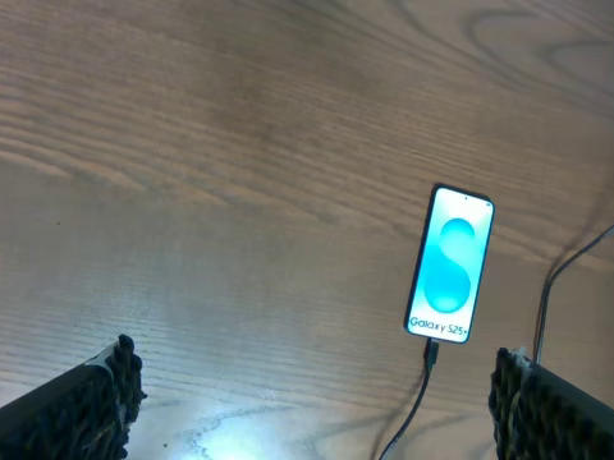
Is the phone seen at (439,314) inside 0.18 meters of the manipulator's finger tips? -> No
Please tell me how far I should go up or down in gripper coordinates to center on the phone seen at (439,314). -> Down: 0.200 meters
